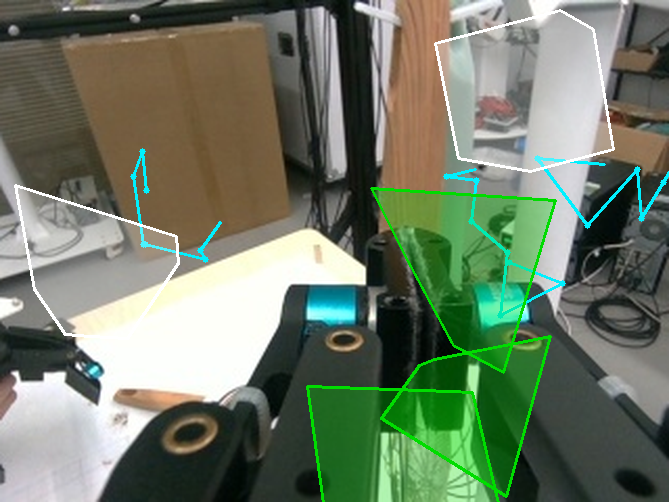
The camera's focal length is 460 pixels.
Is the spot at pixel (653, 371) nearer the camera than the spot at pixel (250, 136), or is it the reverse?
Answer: The spot at pixel (653, 371)
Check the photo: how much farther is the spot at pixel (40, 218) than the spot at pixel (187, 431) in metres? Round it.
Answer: 2.2 m
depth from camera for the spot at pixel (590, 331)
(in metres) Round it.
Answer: 1.4 m
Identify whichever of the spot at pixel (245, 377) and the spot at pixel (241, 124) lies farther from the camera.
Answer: The spot at pixel (241, 124)
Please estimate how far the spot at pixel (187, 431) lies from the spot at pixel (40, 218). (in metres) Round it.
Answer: 2.6 m
